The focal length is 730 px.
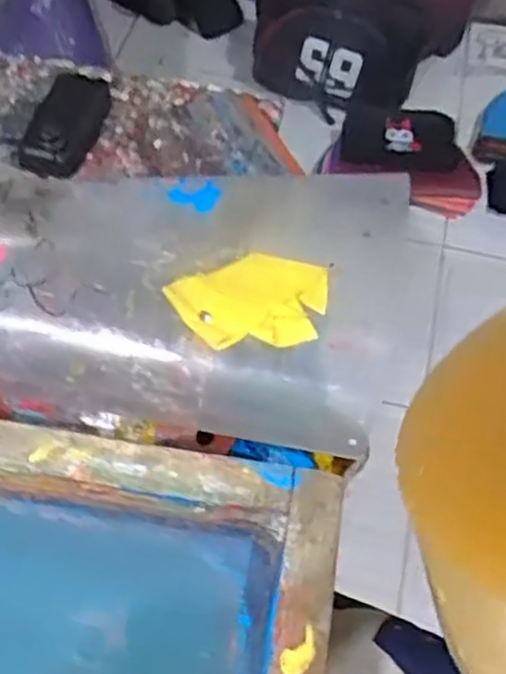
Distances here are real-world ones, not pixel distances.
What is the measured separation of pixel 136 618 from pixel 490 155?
1.33 meters

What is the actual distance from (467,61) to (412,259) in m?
0.57

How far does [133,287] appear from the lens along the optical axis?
55.2 cm

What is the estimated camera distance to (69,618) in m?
0.39

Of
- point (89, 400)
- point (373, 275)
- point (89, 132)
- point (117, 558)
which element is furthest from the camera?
point (373, 275)

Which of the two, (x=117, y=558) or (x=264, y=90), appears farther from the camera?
(x=264, y=90)

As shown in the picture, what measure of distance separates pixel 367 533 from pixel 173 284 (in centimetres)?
68.6

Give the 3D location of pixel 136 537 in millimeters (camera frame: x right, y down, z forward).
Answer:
(-70, 122, 423)

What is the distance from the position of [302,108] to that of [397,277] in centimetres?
45.1

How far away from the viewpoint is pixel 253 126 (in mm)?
629

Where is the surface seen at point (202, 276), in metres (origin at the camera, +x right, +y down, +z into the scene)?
(-0.038, -0.040, 0.548)

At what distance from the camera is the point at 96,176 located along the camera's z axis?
2.013 ft

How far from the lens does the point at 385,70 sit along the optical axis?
5.076 feet

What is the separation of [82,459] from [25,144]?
0.990 ft

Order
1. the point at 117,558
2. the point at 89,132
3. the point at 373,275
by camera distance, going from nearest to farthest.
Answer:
the point at 117,558 → the point at 89,132 → the point at 373,275

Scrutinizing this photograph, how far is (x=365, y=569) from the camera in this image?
1086 millimetres

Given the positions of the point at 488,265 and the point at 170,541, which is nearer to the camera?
the point at 170,541

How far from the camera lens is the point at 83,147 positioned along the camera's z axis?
0.63 m

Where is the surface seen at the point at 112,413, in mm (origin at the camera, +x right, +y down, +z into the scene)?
(-93, 53, 474)

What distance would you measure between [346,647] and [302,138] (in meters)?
1.35

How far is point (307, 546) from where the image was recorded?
39.0cm

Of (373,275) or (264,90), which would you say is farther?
(264,90)

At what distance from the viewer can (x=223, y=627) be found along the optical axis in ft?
1.29
